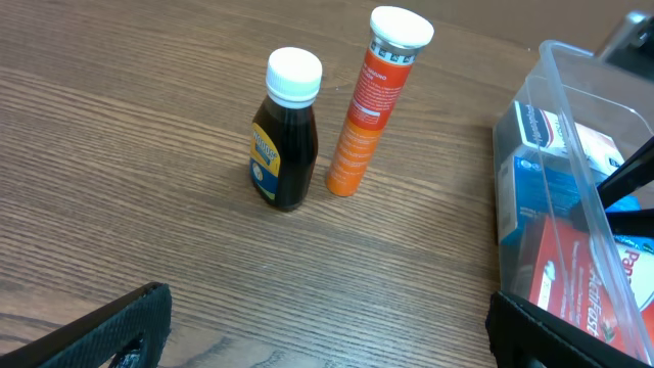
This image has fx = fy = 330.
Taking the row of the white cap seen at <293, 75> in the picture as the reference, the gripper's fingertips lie below it.
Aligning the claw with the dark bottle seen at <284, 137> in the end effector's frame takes 0.025 m to the left and 0.010 m up.
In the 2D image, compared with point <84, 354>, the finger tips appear higher.
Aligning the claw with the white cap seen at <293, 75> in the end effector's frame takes 0.017 m to the left and 0.048 m up.
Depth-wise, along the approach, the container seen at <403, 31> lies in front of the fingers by 0.115 m.
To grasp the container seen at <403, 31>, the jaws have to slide right.
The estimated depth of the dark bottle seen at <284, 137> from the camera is 0.199 m.
